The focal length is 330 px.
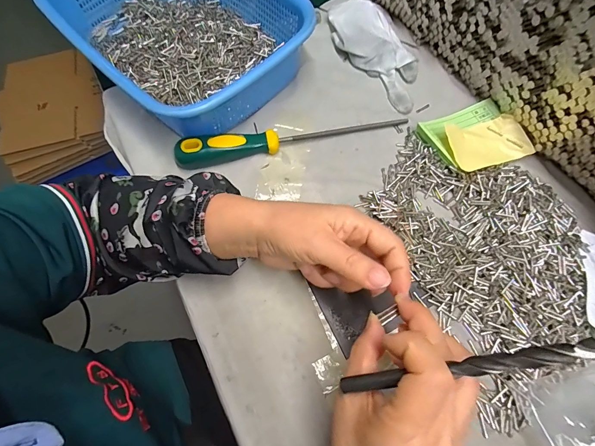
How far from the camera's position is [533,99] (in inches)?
13.03

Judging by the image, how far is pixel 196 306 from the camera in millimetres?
296

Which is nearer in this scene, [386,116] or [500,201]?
[500,201]

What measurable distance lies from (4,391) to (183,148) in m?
0.23

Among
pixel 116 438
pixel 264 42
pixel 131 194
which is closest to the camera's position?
pixel 116 438

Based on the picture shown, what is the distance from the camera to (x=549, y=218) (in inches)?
12.32

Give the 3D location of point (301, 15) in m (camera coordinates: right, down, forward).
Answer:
(0.004, -0.221, 0.357)

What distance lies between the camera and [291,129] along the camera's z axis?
37.0cm

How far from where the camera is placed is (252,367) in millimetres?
278

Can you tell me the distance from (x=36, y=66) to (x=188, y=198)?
32.73 inches

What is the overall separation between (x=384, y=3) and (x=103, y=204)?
0.41 metres

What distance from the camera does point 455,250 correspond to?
0.32 metres

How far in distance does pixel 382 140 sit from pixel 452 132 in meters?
0.07

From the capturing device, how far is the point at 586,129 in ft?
0.99

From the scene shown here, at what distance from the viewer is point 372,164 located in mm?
356

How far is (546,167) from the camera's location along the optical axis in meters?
0.35

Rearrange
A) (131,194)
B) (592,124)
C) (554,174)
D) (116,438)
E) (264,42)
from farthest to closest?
(264,42) > (554,174) > (592,124) > (131,194) > (116,438)

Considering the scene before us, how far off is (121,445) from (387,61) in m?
0.44

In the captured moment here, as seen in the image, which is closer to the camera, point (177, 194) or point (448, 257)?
point (177, 194)

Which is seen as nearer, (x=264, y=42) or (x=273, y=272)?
(x=273, y=272)

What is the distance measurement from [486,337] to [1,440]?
1.071 ft

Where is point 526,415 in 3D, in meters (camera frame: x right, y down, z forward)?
(0.176, 0.149, 0.259)

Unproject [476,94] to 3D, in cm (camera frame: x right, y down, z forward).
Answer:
(20.8, -14.8, 39.0)
